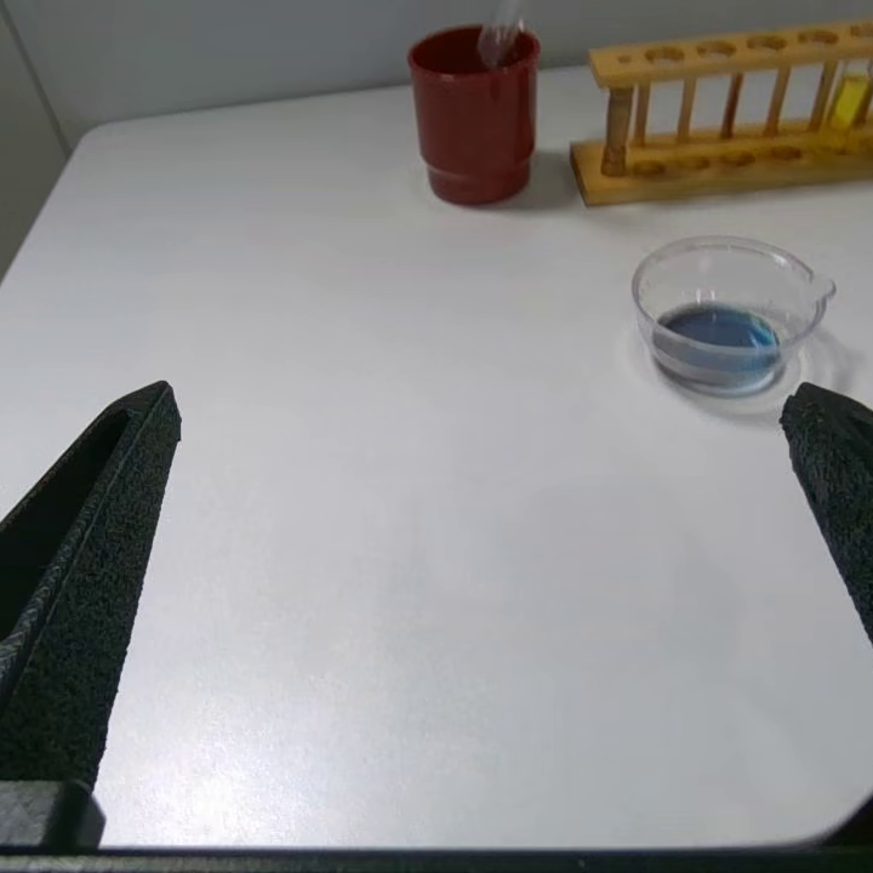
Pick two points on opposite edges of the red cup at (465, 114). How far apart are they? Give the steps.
Real size ≈ 7.2 cm
Endpoints: (416, 111), (533, 119)
Apparent size = sqrt((533 - 416)^2 + (119 - 111)^2) = 117 px
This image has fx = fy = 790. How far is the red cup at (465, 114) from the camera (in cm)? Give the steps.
Distance from the camera = focal length * real size / apparent size = 790 * 7.2 / 117 = 48.6 cm
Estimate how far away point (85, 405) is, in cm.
41.9
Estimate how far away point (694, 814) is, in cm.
25.2
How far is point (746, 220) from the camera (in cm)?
47.0
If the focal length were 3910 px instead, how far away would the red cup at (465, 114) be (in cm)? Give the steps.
Distance from the camera = focal length * real size / apparent size = 3910 * 7.2 / 117 = 240.6 cm
